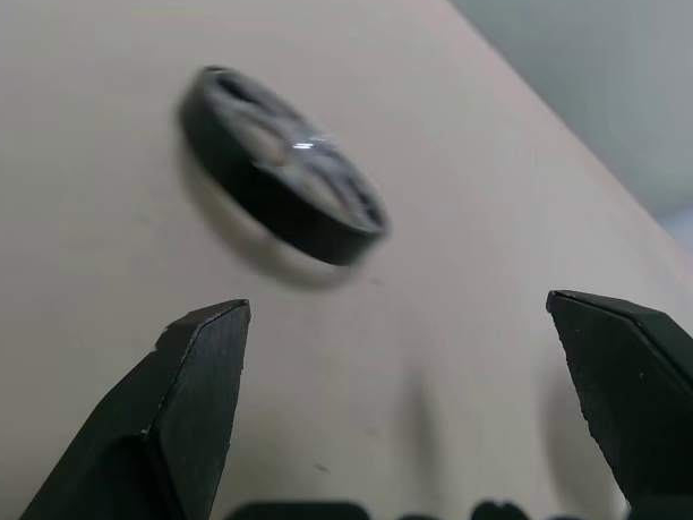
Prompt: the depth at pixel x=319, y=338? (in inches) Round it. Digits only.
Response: 6

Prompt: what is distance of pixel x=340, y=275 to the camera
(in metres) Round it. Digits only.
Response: 0.17

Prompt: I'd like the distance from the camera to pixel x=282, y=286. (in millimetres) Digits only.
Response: 148

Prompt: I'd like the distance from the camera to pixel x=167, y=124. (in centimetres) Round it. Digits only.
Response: 15

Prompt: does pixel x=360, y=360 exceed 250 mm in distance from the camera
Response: no

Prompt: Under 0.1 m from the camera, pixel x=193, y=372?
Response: yes

